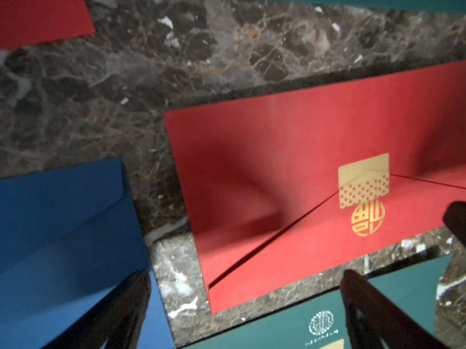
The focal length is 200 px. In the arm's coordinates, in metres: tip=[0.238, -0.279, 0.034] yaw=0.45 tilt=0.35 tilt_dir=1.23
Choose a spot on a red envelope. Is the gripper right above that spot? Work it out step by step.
Red envelope: pixel (261, 151)
Going straight down, the gripper lands at: (231, 253)
Error right in the image ≈ 0.016 m
Error up in the image ≈ 0.054 m
Image right, in the arm's axes = (cos(yaw), sin(yaw)) = (cos(0.45), sin(0.45)) = (0.900, 0.435)
Image up, in the arm's axes = (-sin(yaw), cos(yaw)) = (-0.435, 0.900)
Move = error right × image right + error up × image up = 0.016 × (0.900, 0.435) + 0.054 × (-0.435, 0.900) = (-0.009, 0.056) m
New position = tip + move = (0.238, -0.279) + (-0.009, 0.056) = (0.229, -0.223) m
Length of the move = √((-0.009)² + 0.056²) = 0.057 m
Lined up (within 0.02 m)? 0.057 ≥ 0.02, so no
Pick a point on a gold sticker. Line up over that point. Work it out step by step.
Gold sticker: pixel (368, 214)
Going straight down, the gripper lands at: (231, 253)
Error right in the image ≈ 0.092 m
Error up in the image ≈ 0.012 m
Image right, in the arm's axes = (cos(yaw), sin(yaw)) = (cos(0.45), sin(0.45)) = (0.900, 0.435)
Image up, in the arm's axes = (-sin(yaw), cos(yaw)) = (-0.435, 0.900)
Move = error right × image right + error up × image up = 0.092 × (0.900, 0.435) + 0.012 × (-0.435, 0.900) = (0.078, 0.051) m
New position = tip + move = (0.238, -0.279) + (0.078, 0.051) = (0.316, -0.228) m
Length of the move = √(0.078² + 0.051²) = 0.093 m
Lined up before moving (within 0.02 m)? 0.093 ≥ 0.02, so no
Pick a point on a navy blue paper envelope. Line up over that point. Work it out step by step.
Navy blue paper envelope: pixel (52, 243)
Going straight down, the gripper lands at: (231, 253)
Error right in the image ≈ -0.083 m
Error up in the image ≈ 0.018 m
Image right, in the arm's axes = (cos(yaw), sin(yaw)) = (cos(0.45), sin(0.45)) = (0.900, 0.435)
Image up, in the arm's axes = (-sin(yaw), cos(yaw)) = (-0.435, 0.900)
Move = error right × image right + error up × image up = -0.083 × (0.900, 0.435) + 0.018 × (-0.435, 0.900) = (-0.083, -0.020) m
New position = tip + move = (0.238, -0.279) + (-0.083, -0.020) = (0.155, -0.299) m
Length of the move = √((-0.083)² + (-0.020)²) = 0.085 m
Lined up before moving (within 0.02 m)? 0.085 ≥ 0.02, so no
